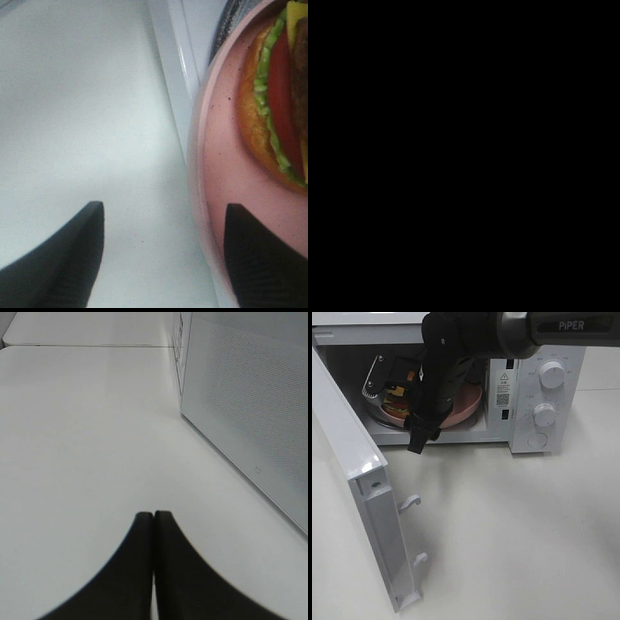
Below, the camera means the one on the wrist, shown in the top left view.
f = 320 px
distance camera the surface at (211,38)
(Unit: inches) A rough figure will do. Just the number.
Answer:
7
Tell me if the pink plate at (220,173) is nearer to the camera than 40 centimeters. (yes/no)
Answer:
yes
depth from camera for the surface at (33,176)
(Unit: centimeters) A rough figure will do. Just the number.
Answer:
19
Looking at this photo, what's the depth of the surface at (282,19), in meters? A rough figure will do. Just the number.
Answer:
0.15
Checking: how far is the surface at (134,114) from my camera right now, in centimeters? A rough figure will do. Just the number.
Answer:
21
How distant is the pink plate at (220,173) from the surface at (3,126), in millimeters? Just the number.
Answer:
125
